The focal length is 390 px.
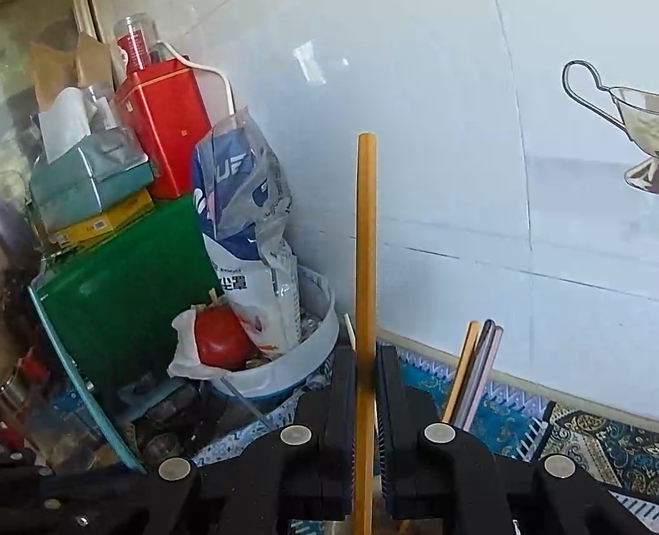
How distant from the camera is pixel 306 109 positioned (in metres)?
0.35

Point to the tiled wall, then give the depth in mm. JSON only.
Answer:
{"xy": [495, 101], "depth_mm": 219}

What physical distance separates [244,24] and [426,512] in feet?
1.42

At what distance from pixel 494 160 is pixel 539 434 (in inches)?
10.55

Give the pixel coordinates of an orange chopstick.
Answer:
[365,251]

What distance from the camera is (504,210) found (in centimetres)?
26.1

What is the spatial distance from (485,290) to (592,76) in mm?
200

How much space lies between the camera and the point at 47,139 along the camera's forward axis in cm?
44.3

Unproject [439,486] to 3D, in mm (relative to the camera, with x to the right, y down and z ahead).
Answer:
(22, 45, 67)

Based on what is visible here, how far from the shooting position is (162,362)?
1.612 feet

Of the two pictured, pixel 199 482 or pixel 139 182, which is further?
pixel 139 182

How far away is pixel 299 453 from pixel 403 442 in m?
0.02

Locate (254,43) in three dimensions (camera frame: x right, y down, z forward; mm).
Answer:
(-83, -235, 353)

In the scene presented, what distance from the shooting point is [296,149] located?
0.40 metres

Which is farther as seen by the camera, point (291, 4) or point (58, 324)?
point (58, 324)

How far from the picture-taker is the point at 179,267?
1.643ft

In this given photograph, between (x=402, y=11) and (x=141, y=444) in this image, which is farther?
(x=141, y=444)

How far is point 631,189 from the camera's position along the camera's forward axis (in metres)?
0.18

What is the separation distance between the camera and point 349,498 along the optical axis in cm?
6.9
